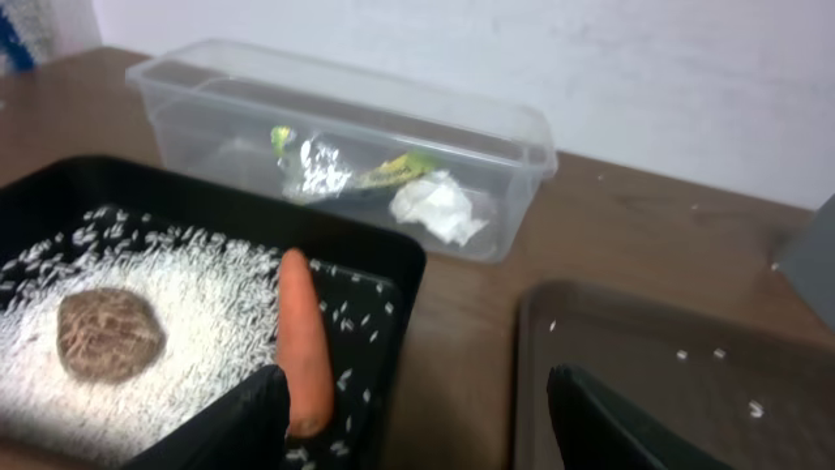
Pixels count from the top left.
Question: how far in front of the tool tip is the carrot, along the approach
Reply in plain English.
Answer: Close to 9.9 centimeters.

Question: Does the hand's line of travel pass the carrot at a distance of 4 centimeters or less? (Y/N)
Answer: N

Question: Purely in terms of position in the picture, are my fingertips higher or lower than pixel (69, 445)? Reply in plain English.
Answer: The fingertips are higher in the picture.

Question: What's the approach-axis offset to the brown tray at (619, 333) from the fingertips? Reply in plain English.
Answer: 18.4 centimeters or so.

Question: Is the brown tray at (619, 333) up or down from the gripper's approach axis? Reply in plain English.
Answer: You'd move down.

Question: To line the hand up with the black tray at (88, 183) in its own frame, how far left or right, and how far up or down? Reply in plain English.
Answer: It's 24.9 centimeters left and 3.1 centimeters down.

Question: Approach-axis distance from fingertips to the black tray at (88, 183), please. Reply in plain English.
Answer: Looks like 22.8 centimeters.

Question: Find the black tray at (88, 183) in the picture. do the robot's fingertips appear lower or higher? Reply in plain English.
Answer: The robot's fingertips are lower in the picture.

